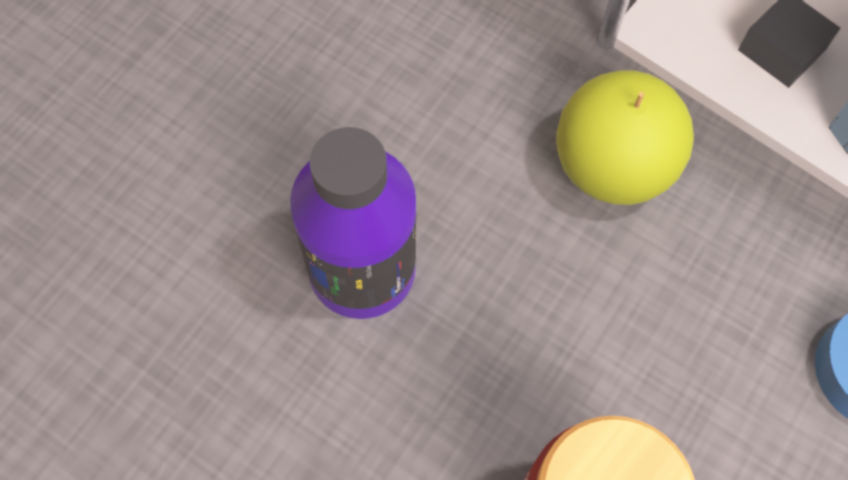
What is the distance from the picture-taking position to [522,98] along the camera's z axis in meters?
0.528

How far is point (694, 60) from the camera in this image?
0.529 m

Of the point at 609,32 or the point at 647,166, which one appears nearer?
the point at 647,166

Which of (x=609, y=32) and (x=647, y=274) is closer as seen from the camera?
(x=647, y=274)

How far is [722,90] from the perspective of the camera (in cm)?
52.1

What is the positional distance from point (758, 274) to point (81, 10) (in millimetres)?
390

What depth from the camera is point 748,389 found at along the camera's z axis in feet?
1.529

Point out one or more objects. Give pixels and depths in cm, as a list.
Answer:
- block [788, 39]: 51.0 cm

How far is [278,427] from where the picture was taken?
1.498ft

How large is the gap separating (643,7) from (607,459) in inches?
11.13

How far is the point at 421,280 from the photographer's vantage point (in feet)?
1.595

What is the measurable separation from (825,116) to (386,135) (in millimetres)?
231

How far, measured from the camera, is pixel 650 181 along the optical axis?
462 mm

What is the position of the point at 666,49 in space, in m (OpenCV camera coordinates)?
(0.131, -0.103, 0.531)

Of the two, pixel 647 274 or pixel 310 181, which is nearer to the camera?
pixel 310 181

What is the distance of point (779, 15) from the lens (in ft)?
1.693

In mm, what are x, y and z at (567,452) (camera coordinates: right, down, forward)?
(53, 78, 359)

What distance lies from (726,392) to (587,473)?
0.138m
